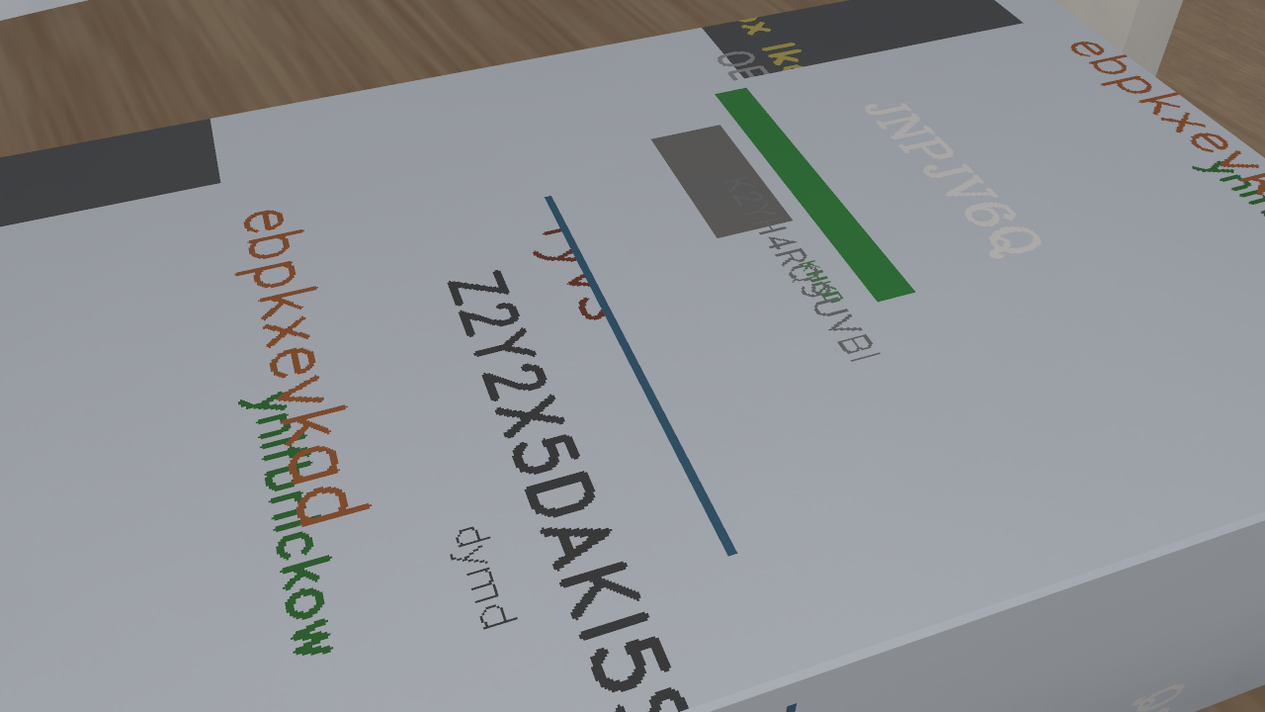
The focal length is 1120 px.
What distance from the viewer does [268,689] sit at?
130mm

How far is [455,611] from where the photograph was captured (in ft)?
0.45

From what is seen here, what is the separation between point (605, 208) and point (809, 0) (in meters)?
0.22

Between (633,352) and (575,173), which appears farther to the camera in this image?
(575,173)

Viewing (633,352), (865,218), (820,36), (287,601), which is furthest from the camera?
(820,36)

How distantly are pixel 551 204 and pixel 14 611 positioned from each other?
0.10m

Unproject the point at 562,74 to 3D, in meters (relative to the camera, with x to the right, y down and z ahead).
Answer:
(-0.014, -0.057, 0.228)

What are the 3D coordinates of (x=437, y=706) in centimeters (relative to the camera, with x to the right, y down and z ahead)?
(-2.2, 4.0, 12.8)

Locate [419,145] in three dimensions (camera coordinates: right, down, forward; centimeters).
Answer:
(-4.0, -3.9, 21.0)

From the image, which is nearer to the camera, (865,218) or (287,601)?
(287,601)

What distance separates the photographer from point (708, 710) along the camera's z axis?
128 mm

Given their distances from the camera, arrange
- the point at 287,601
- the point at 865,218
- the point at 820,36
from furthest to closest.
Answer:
the point at 820,36 → the point at 865,218 → the point at 287,601

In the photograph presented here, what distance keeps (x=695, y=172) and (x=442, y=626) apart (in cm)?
10.1

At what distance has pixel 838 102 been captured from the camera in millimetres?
220

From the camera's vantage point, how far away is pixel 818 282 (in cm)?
18.1

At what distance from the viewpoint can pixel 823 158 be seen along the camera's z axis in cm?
20.6

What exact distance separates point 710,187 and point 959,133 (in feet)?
0.17

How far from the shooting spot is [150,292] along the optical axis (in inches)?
7.09

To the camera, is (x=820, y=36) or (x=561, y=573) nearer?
(x=561, y=573)

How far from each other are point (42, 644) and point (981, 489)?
12.0cm

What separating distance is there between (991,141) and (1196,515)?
0.09m

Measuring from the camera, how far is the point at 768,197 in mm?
197

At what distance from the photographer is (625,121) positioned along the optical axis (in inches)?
8.48
